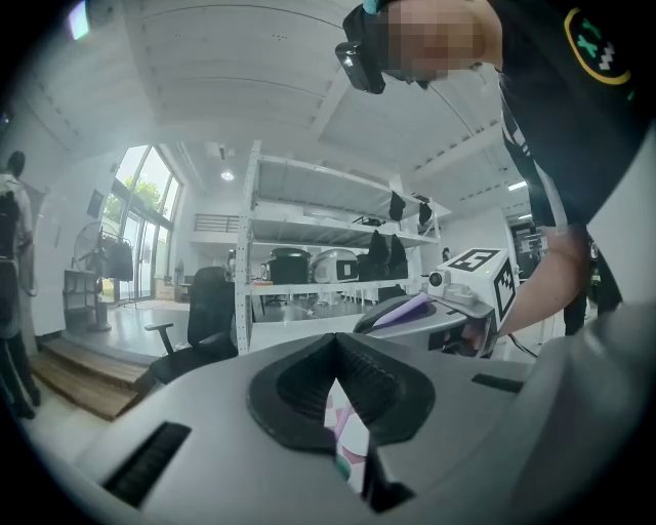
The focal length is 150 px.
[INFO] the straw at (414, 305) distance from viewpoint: 15.5 cm
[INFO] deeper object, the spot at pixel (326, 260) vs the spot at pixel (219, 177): The spot at pixel (219, 177)
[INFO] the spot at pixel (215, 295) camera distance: 102.7 cm
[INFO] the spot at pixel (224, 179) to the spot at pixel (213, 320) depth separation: 401.1 cm
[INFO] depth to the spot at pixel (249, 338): 86.9 cm
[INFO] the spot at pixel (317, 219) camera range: 96.4 cm
